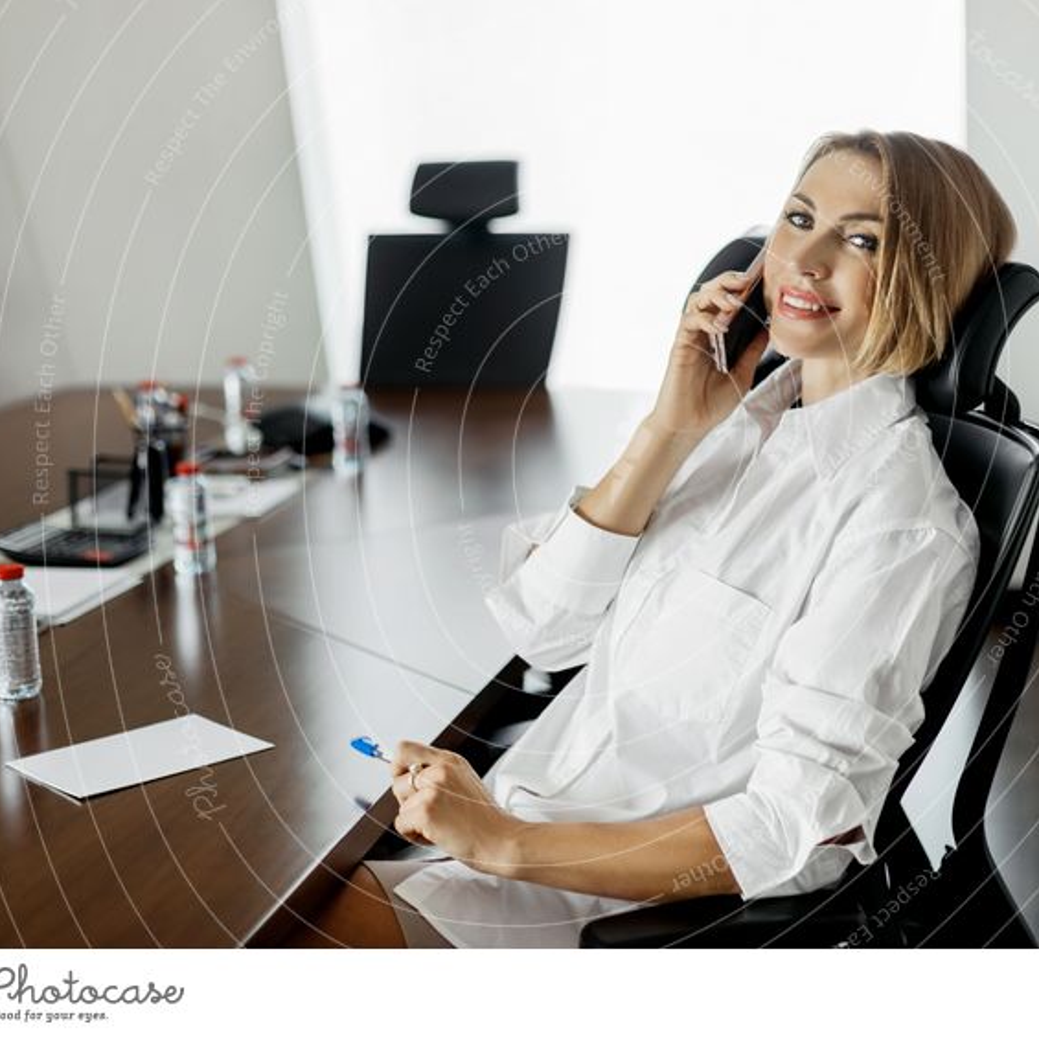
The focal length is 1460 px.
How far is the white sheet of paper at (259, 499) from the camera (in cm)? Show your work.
Opposite edges: (204, 488), (302, 488)
Actual span ≈ 16.4 cm
Apparent span = 302 − 204 = 98 px
Distance from the camera = focal length × actual span ÷ apparent span = 1460 × 16.4 ÷ 98 = 244.3 cm
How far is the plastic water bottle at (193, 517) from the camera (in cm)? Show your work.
Opposite edges: (182, 461), (196, 574)
Actual span ≈ 15.7 cm
Apparent span = √((196 − 182)² + (574 − 461)²) = 114 px
Distance from the camera = focal length × actual span ÷ apparent span = 1460 × 15.7 ÷ 114 = 201.1 cm
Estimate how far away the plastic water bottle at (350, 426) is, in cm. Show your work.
Opposite edges: (349, 385), (349, 477)
Actual span ≈ 16.7 cm
Apparent span = 477 − 385 = 92 px
Distance from the camera = focal length × actual span ÷ apparent span = 1460 × 16.7 ÷ 92 = 265.0 cm
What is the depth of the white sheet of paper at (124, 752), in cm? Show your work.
Opposite edges: (7, 767), (272, 744)
Actual span ≈ 26.8 cm
Apparent span = √((272 − 7)² + (767 − 744)²) = 266 px
Distance from the camera = focal length × actual span ÷ apparent span = 1460 × 26.8 ÷ 266 = 147.1 cm
